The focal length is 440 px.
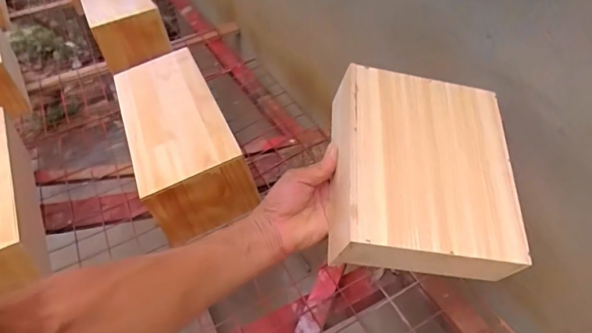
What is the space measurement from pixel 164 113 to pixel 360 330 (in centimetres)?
84.3

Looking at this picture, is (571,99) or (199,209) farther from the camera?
(199,209)

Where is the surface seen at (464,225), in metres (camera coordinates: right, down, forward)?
(0.170, 0.059, 0.439)

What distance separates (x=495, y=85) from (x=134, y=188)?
855 mm

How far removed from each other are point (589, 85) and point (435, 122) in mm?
155

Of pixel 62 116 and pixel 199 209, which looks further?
pixel 62 116

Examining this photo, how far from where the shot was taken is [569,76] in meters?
0.47

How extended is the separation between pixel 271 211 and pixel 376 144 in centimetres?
13.6

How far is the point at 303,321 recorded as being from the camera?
0.73 metres

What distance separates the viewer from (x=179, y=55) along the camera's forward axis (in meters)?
1.08

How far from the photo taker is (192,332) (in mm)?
745

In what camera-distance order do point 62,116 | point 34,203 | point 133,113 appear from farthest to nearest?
point 62,116 > point 34,203 > point 133,113

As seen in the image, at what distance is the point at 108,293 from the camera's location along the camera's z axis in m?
0.35

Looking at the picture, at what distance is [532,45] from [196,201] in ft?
2.00

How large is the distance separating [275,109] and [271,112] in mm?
15

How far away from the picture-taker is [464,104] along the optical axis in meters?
0.51

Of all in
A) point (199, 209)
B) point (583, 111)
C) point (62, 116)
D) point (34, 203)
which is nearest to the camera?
point (583, 111)

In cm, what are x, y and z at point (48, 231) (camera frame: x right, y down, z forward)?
(-57.5, 15.2, 101.3)

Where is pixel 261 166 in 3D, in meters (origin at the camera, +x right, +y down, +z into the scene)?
(-0.080, 0.001, 1.005)

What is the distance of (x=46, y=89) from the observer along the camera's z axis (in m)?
1.56

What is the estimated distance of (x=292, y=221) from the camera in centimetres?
48.9

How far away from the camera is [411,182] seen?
45.2cm
